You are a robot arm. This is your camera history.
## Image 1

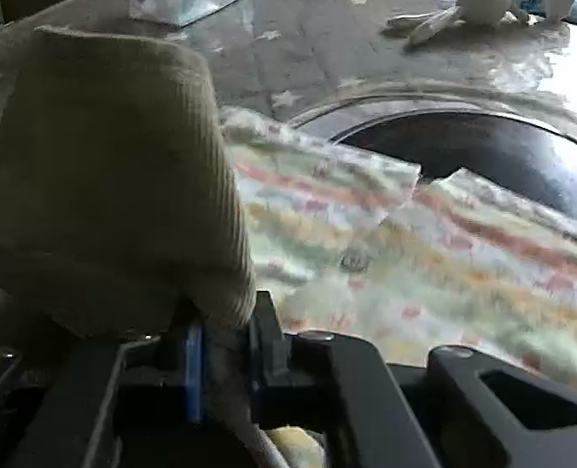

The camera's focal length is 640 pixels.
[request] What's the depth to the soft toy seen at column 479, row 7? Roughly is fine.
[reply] 59 centimeters.
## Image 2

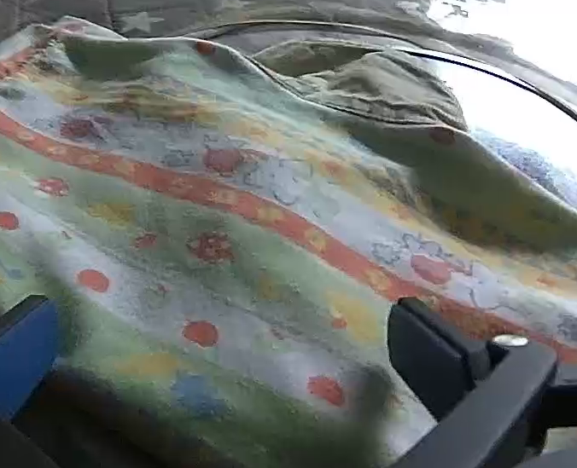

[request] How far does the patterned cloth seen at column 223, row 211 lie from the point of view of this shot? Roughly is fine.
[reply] 20 centimeters.
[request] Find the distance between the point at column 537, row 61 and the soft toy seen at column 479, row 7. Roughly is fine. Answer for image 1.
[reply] 9 centimeters.
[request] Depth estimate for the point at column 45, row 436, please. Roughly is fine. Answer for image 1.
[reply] 7 centimeters.
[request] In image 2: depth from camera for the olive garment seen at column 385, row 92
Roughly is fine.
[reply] 26 centimeters.
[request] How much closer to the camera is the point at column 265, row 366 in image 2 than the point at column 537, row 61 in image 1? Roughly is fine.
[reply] 38 centimeters.
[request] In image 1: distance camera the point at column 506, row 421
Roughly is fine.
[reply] 7 centimeters.
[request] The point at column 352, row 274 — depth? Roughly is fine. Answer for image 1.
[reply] 34 centimeters.
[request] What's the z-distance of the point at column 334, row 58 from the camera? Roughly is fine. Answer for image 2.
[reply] 30 centimeters.
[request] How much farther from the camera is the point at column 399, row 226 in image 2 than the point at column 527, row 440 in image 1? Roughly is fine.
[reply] 15 centimeters.
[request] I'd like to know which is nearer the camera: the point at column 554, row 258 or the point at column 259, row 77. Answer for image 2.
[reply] The point at column 554, row 258.
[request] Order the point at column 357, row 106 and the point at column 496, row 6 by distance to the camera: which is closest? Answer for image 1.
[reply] The point at column 357, row 106.
